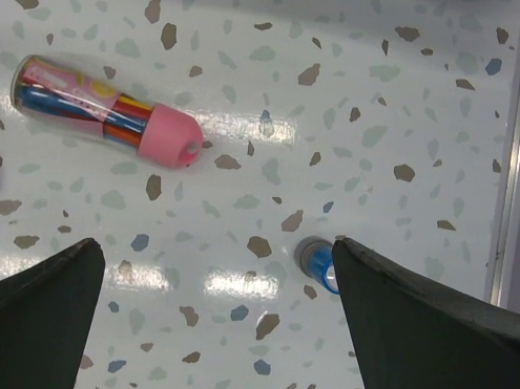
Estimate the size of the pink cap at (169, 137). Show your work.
Real span ≈ 4.3 cm
Edges: (146, 127), (200, 151)
Span in the image = √((200 - 146)² + (151 - 127)²) = 59 px
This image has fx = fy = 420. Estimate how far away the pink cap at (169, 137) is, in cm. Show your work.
Distance = focal length × real span / span in the image = 420 × 4.3 / 59 = 30.6 cm
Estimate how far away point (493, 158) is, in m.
0.35
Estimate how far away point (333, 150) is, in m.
0.34
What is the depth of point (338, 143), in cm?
33.8
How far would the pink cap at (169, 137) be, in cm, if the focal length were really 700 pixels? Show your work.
Distance = focal length × real span / span in the image = 700 × 4.3 / 59 = 51.0 cm
